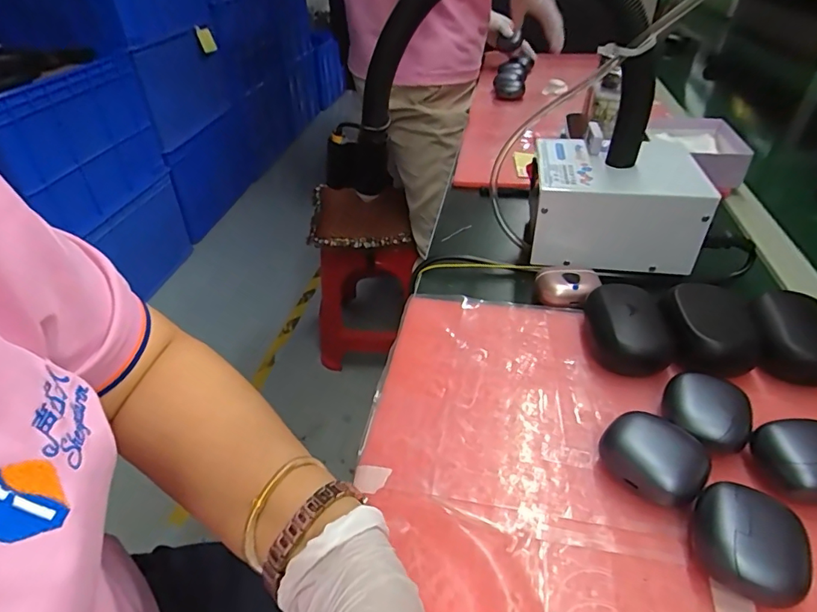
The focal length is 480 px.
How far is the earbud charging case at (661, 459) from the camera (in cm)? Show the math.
Opposite edges: (609, 425), (701, 490)
Actual span ≈ 6.9 cm
Span in the image = √((701 - 609)² + (490 - 425)²) = 113 px
Depth = focal length × actual span / span in the image = 480 × 6.9 / 113 = 29.3 cm
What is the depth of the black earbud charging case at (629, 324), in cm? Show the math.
Opposite edges: (627, 284), (627, 376)
Actual span ≈ 7.4 cm
Span in the image = 376 - 284 = 92 px
Depth = focal length × actual span / span in the image = 480 × 7.4 / 92 = 38.6 cm
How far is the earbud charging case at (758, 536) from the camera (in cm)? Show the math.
Opposite edges: (754, 489), (755, 603)
Actual span ≈ 6.0 cm
Span in the image = √((755 - 754)² + (603 - 489)²) = 114 px
Depth = focal length × actual span / span in the image = 480 × 6.0 / 114 = 25.3 cm
